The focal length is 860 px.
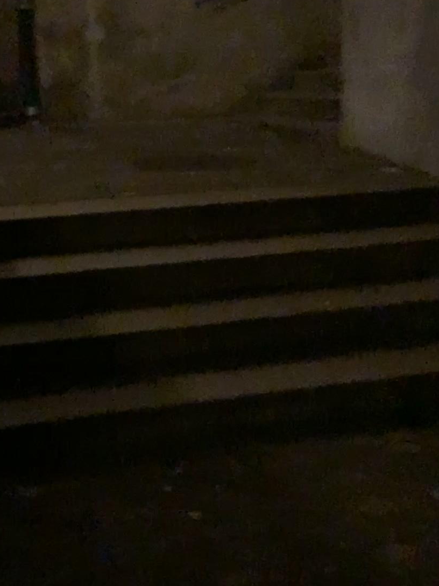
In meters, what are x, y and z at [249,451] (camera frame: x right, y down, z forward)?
(0.09, 0.48, 2.72)

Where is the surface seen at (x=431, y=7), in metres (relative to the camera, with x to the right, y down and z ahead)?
(0.97, -1.30, 3.85)

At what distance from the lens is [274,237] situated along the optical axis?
3.56 meters

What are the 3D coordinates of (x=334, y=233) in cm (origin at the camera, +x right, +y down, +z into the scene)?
(48, -25, 358)

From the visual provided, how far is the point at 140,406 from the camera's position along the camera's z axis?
2.82m

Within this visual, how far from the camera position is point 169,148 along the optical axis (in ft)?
16.0

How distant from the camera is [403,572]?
2107 mm

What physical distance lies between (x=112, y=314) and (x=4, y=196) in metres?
1.10

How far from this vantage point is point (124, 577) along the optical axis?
213 cm

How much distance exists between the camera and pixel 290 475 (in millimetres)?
2585

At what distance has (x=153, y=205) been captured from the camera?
12.0 ft

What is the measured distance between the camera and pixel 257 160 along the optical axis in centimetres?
457

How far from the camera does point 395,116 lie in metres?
4.30
